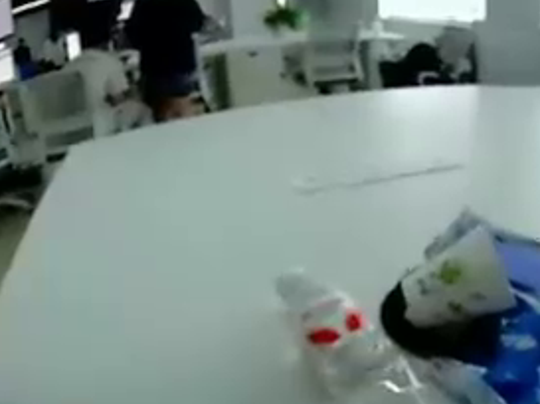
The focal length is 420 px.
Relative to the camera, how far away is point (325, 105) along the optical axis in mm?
1097

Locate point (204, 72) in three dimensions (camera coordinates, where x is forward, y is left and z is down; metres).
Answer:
(3.240, 0.536, -1.038)

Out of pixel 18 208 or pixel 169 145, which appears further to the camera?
pixel 18 208

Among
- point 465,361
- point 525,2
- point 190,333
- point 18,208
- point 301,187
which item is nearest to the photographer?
point 465,361

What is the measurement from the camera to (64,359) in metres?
0.356

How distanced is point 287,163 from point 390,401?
1.716 feet

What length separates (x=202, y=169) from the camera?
2.483ft

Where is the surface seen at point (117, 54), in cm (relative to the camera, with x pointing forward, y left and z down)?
(250.7, 100.6, -97.1)

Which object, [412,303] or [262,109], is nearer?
[412,303]

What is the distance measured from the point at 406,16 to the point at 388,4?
38.0cm

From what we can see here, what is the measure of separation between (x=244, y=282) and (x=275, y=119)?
628 millimetres

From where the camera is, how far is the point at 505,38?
1441 millimetres

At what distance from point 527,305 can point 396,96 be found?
0.938m

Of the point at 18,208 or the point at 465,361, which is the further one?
the point at 18,208

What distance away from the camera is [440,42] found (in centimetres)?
281.9

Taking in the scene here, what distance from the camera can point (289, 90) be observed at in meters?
3.320

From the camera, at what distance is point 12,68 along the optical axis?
2.863m

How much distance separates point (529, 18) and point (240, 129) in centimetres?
266.9

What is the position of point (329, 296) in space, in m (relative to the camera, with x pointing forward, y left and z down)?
(0.318, -0.046, 0.073)

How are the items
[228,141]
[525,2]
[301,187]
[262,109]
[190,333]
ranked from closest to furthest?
[190,333]
[301,187]
[228,141]
[262,109]
[525,2]

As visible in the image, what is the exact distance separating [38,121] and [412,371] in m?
2.722

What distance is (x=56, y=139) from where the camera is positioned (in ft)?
7.741

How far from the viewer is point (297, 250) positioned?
485mm
